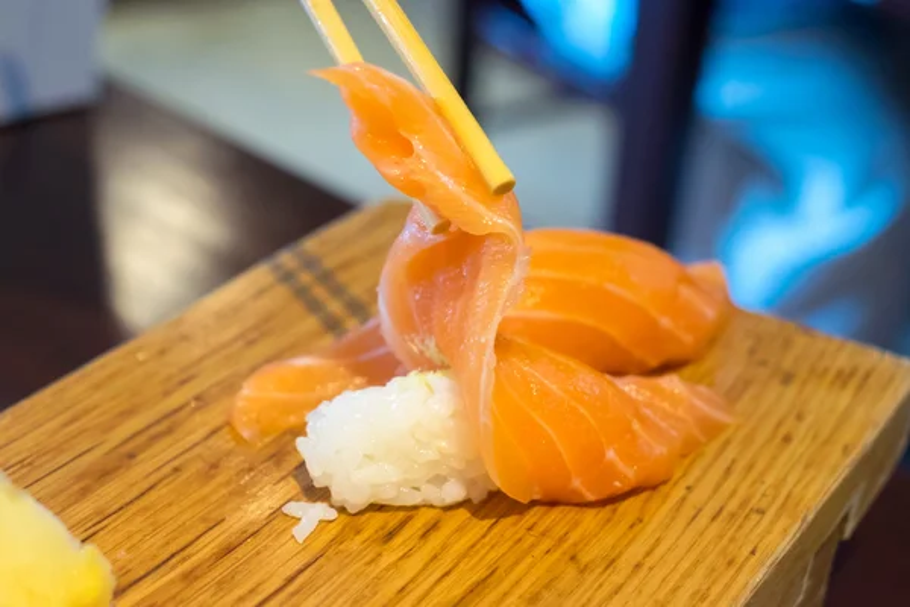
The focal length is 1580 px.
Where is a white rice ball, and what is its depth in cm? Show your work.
Pixel: (396, 445)
Edge pixels: (298, 443), (478, 449)
Size in the image = √((478 − 298)² + (449 − 443)²) = 180 px
Physical size ≈ 4.2 cm
Depth = focal length × physical size / size in the image = 1580 × 4.2 / 180 = 36.9 cm
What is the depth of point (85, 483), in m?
0.38
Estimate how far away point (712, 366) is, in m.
0.43
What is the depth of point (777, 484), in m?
0.39
